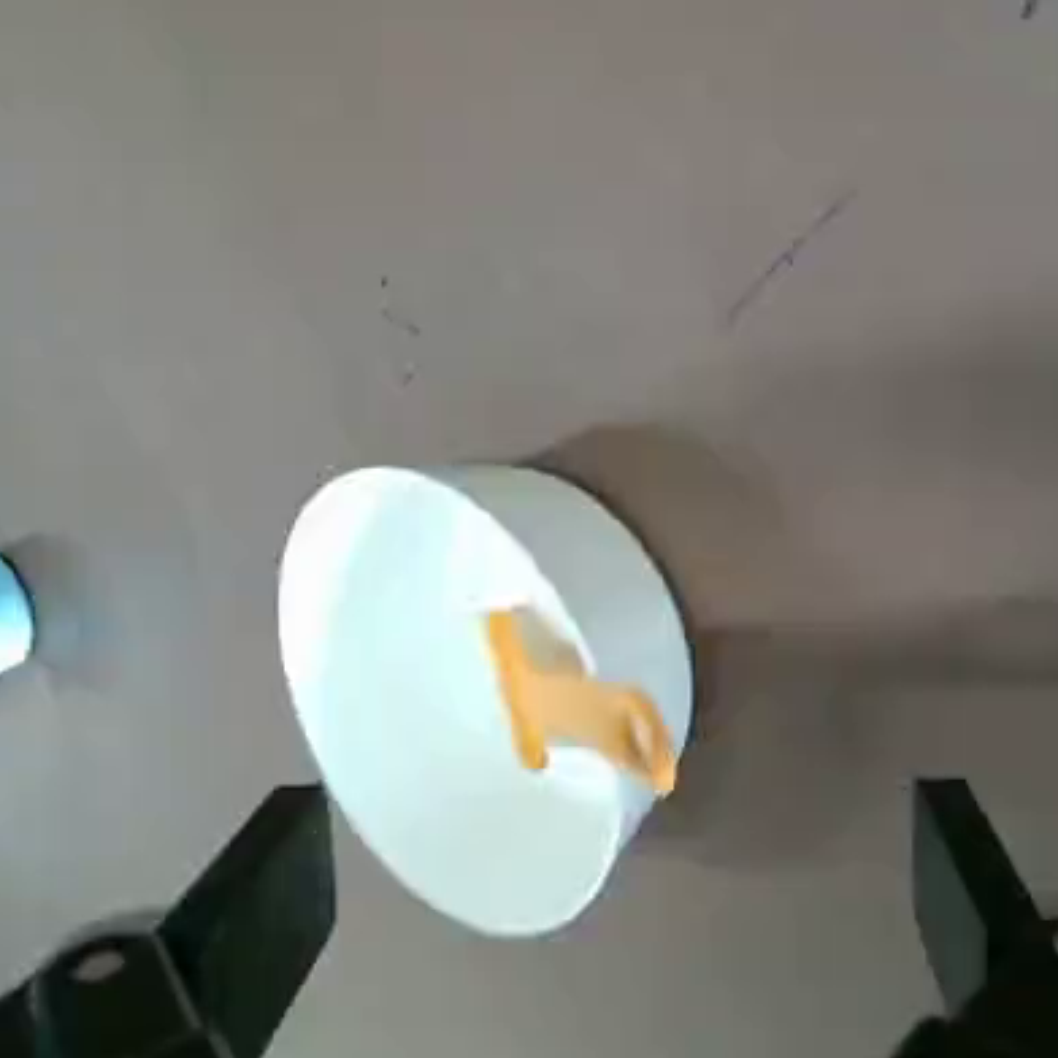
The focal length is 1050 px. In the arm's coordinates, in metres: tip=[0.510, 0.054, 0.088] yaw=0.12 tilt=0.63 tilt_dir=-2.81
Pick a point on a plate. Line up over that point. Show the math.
Plate: pixel (483, 696)
Spot straight below the gripper: (893, 596)
Error right in the image ≈ -0.121 m
Error up in the image ≈ -0.057 m
Image right, in the arm's axes = (cos(yaw), sin(yaw)) = (cos(0.12), sin(0.12)) = (0.993, 0.120)
Image up, in the arm's axes = (-sin(yaw), cos(yaw)) = (-0.120, 0.993)
Move = error right × image right + error up × image up = -0.121 × (0.993, 0.120) + (-0.057) × (-0.120, 0.993) = (-0.113, -0.071) m
New position = tip + move = (0.510, 0.054) + (-0.113, -0.071) = (0.397, -0.017) m
Distance to move = √((-0.113)² + (-0.071)²) = 0.133 m
Lined up already (within 0.02 m)? 0.133 ≥ 0.02, so no
